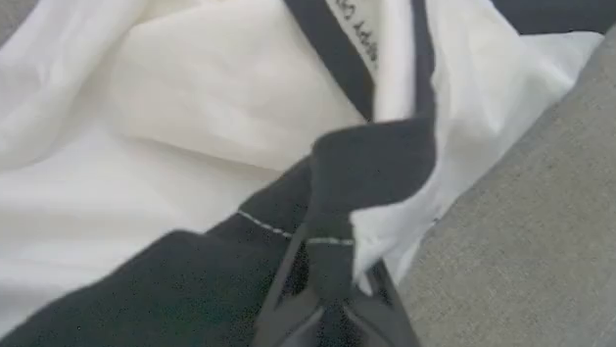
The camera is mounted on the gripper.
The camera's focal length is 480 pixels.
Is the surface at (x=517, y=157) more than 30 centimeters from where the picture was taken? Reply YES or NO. NO.
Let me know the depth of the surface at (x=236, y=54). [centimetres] 16.2
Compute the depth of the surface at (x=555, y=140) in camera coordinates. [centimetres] 23.3
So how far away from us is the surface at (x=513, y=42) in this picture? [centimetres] 19.7
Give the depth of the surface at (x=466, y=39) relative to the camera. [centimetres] 18.1
